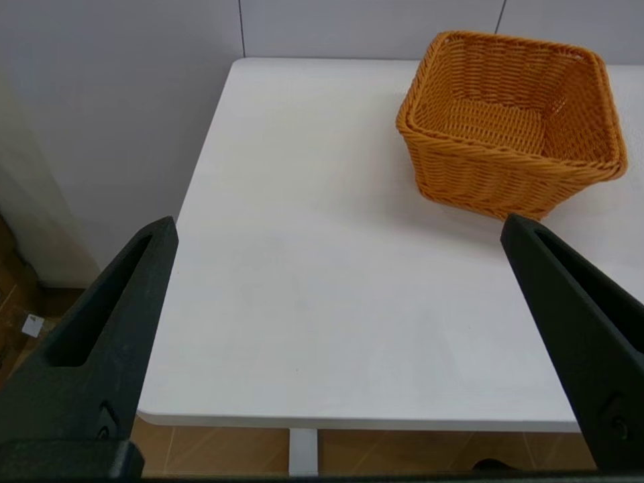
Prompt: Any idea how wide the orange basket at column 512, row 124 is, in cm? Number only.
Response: 19.6

